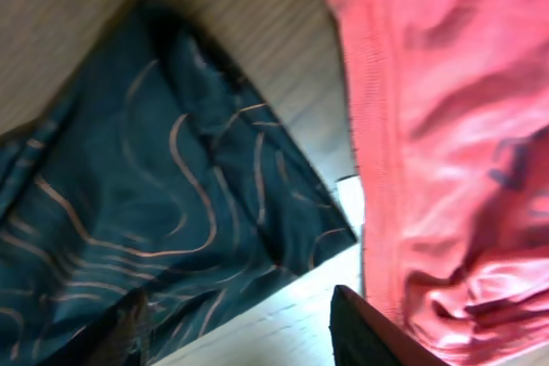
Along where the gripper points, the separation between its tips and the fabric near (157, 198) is 3.8 inches.
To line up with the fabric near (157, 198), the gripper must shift left.
